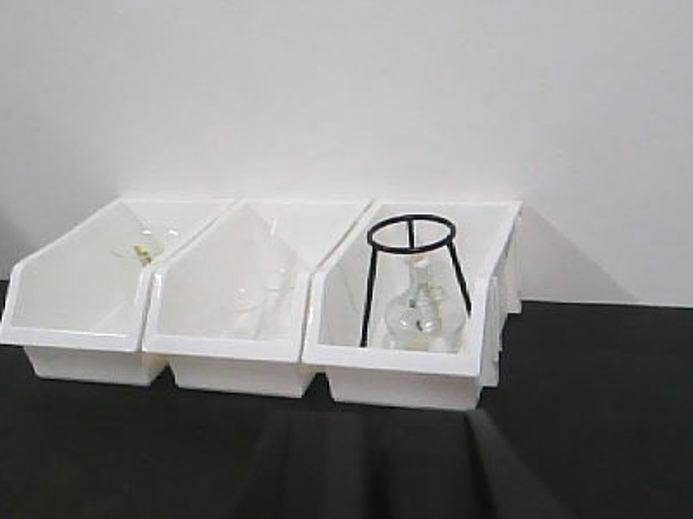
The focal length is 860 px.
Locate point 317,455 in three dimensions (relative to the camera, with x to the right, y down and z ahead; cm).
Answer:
(-0.3, 2.3, 10.1)

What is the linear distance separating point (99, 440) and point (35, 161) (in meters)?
0.41

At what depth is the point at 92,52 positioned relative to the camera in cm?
94.0

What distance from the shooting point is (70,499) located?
693mm

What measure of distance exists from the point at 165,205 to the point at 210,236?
133 mm

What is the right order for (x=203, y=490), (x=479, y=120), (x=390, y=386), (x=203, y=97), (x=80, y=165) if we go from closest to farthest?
1. (x=203, y=490)
2. (x=390, y=386)
3. (x=479, y=120)
4. (x=203, y=97)
5. (x=80, y=165)

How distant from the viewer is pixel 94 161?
3.288ft

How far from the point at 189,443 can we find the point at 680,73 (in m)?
0.54

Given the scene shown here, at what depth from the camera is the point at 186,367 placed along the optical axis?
2.637ft

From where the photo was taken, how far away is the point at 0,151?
1038 mm

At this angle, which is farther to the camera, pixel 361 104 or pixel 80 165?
pixel 80 165

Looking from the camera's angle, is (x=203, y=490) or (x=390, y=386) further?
(x=390, y=386)

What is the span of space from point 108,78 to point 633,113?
21.87 inches

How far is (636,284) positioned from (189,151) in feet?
1.64

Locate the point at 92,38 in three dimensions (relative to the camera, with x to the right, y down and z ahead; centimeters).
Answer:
(-27.4, -23.9, 93.2)

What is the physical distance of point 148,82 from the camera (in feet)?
3.06

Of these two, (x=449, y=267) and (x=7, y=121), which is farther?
(x=7, y=121)

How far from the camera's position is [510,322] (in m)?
0.86

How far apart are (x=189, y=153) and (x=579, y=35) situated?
1.435ft

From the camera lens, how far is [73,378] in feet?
2.83

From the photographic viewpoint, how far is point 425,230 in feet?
2.65

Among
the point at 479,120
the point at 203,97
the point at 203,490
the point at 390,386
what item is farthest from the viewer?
the point at 203,97

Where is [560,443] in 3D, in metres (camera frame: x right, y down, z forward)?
(0.170, 0.147, 0.676)
